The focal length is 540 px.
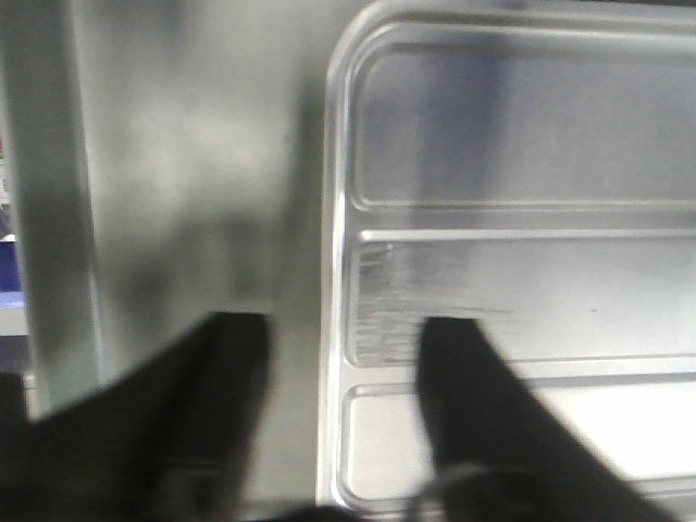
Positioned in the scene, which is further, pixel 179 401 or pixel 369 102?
pixel 369 102

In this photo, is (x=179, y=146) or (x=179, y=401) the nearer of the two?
(x=179, y=401)

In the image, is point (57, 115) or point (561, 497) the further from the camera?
point (57, 115)

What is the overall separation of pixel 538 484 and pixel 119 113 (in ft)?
0.400

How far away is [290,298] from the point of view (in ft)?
0.514

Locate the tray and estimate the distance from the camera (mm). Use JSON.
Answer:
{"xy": [522, 282], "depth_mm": 162}

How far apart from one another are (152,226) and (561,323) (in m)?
0.124

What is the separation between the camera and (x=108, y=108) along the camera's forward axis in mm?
136

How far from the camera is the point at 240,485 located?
87 millimetres

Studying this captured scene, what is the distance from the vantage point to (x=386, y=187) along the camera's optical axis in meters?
0.147

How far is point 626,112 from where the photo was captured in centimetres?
14.8

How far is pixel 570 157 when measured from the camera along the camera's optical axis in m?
0.151

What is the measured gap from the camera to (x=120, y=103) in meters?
0.136

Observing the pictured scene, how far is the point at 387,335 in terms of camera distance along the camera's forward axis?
16.2 cm

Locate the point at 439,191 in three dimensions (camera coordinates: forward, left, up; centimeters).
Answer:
(15.0, -2.9, 1.3)

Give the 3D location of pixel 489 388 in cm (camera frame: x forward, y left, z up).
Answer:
(8.9, -2.5, -2.5)

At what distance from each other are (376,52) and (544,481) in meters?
0.101

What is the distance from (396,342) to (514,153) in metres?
0.064
